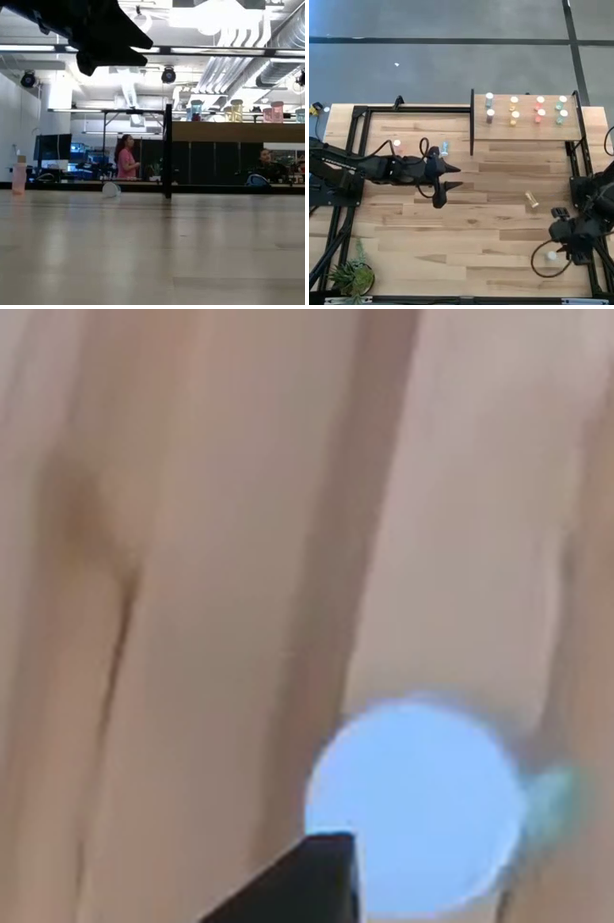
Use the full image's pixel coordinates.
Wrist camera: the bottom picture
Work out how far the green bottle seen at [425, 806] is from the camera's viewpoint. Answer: It's 15.6 cm away.
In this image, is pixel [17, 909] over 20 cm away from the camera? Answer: yes
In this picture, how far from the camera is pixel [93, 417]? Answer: About 25.0 cm.
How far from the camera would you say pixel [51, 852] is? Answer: Around 24.3 cm.
